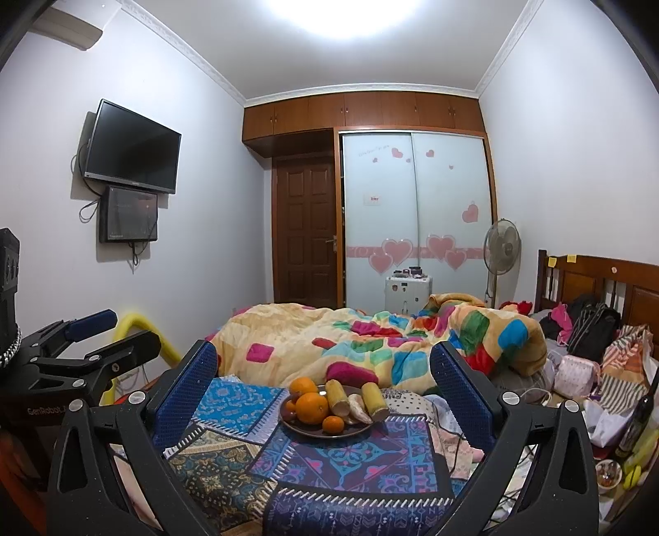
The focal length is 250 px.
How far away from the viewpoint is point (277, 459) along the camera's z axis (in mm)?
319

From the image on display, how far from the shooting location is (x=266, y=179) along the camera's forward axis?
3043 millimetres

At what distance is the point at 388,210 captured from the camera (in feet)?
7.31

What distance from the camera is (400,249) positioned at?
7.334ft

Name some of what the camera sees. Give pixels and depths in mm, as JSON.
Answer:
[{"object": "fan", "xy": [501, 248], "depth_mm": 1548}, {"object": "dark plate", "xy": [358, 431], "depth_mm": 365}, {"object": "patterned cloth", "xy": [330, 466], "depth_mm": 303}]

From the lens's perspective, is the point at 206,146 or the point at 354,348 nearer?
the point at 354,348

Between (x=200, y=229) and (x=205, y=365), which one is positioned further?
(x=200, y=229)

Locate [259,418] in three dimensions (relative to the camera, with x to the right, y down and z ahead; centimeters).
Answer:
(-12.5, 28.7, 43.7)

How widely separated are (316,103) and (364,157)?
784 mm

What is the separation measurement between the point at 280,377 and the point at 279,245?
248.6 centimetres

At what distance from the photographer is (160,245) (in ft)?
4.66

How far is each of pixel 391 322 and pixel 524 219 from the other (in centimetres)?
140.7

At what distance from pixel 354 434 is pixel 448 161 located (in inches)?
95.04

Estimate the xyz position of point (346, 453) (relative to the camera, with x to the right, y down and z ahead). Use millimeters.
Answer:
(39, 288, 333)

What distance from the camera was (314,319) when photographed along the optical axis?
1218 millimetres

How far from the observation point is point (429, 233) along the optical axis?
2154mm

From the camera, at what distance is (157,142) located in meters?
1.18

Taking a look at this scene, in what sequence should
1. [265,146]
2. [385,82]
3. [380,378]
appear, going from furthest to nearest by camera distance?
[265,146], [385,82], [380,378]
